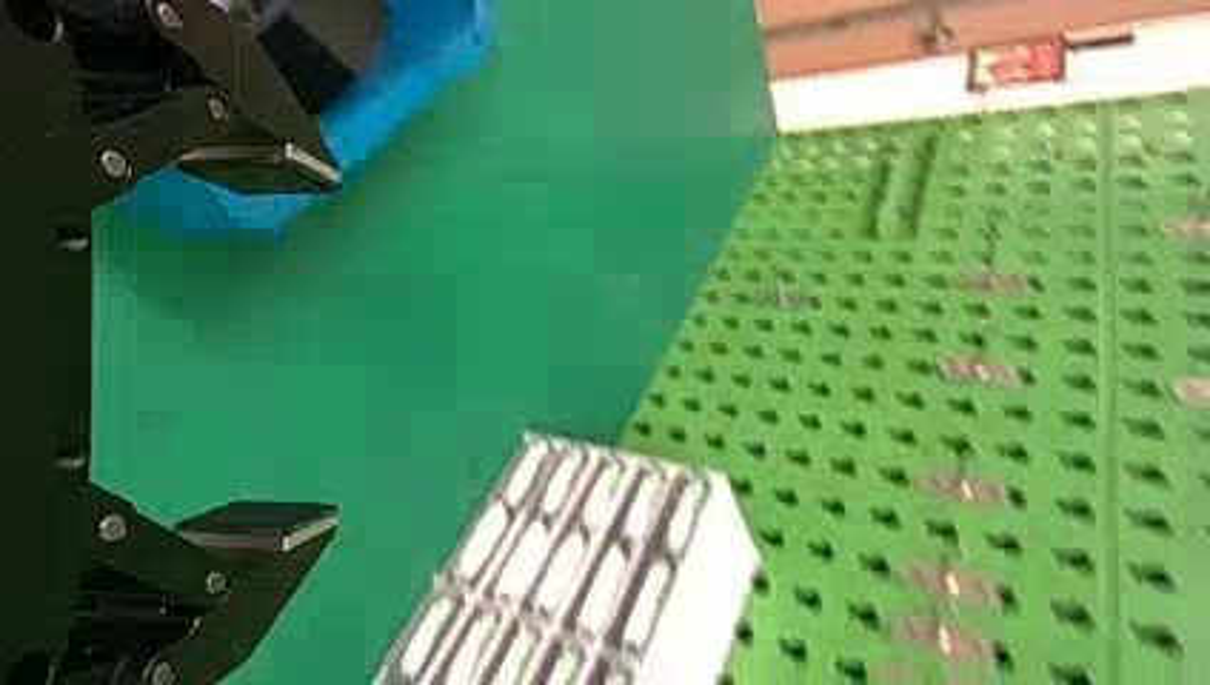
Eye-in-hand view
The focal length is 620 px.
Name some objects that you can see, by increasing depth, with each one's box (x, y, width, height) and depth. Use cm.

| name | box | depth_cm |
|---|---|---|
| blue plastic bin | [120, 0, 377, 237] | 39.5 |
| green perforated board | [622, 91, 588, 594] | 69.7 |
| black object | [1064, 29, 72, 22] | 118.2 |

